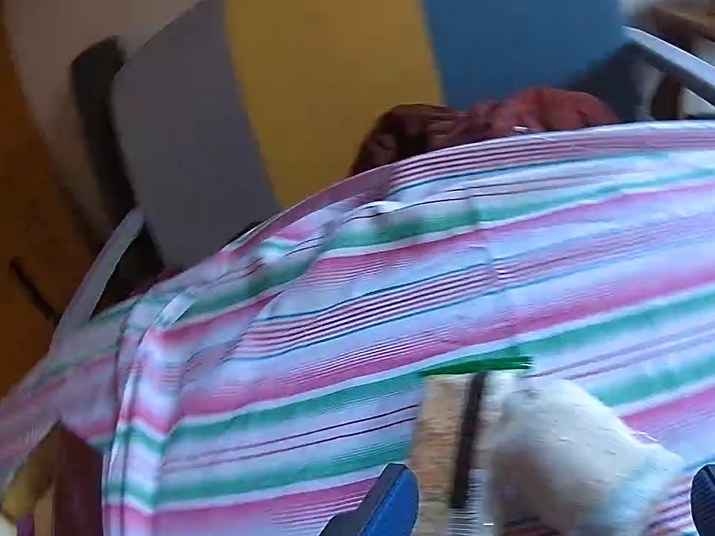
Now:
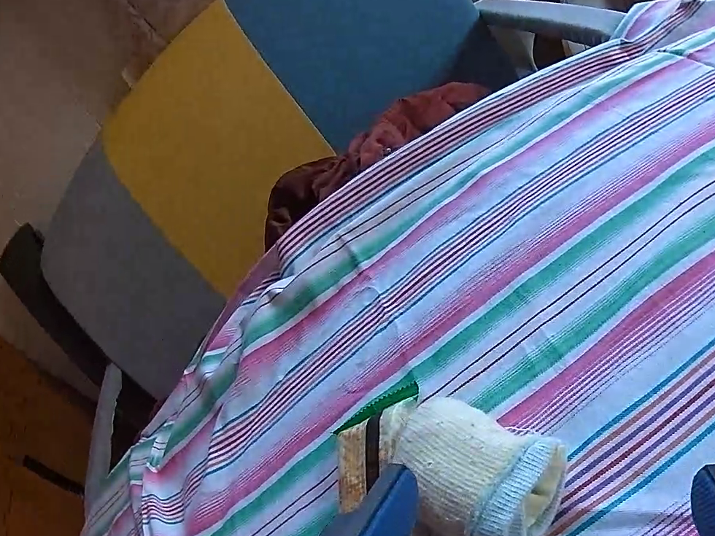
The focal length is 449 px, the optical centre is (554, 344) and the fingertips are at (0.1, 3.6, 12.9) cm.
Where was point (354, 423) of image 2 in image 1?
[446, 372]
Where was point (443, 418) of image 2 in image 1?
[579, 402]
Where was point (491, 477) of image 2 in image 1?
[623, 471]
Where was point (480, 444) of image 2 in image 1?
[615, 437]
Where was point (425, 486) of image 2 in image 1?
[553, 462]
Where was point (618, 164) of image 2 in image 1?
out of view
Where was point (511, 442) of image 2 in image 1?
[641, 445]
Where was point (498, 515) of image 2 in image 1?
[624, 509]
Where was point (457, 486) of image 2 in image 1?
[591, 469]
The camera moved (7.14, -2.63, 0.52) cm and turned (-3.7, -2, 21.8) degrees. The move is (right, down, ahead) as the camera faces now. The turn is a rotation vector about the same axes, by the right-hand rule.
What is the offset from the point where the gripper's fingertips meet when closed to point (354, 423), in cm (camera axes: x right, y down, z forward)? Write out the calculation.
In image 1: (446, 372)
Lens distortion: too large to triangulate
Estimated depth: about 24.4 cm
Right of the camera: about -11.8 cm
Down from the camera: about 4.7 cm
Offset = (right, down, depth) - fingertips = (-11.8, 4.7, 24.4) - (0.1, 3.6, 12.9) = (-11.9, 1.1, 11.5) cm
Between the fingers? no
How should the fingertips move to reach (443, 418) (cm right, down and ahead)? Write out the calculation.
In image 1: (579, 402)
Lens distortion: small
Without the rotation = (579, 402) rotated by (3.7, 2, -21.8) degrees = (609, 357)
Parallax in x = 609 - 443 = 166 px
Pixels from centre = 609 - 554 = 55 px
Depth = (focal length * move right - pixels from centre * move ahead) / parallax = (449 * 7.14 - 55 * 0.52) / 166 = (3205.86 - 28.6) / 166 = 3177.26 / 166 = 19.1 cm
Right of the camera: about -4.9 cm
Down from the camera: about 3.3 cm
Offset = (right, down, depth) - fingertips = (-4.9, 3.3, 19.1) - (0.1, 3.6, 12.9) = (-5.0, -0.3, 6.2) cm
Between the fingers? no
